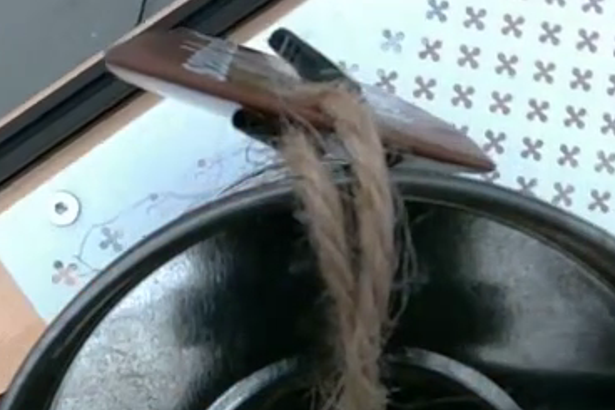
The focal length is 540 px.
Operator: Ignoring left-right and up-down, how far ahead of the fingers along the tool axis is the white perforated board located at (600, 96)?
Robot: 6.3 cm ahead.
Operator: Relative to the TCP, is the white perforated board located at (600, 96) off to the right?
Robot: yes
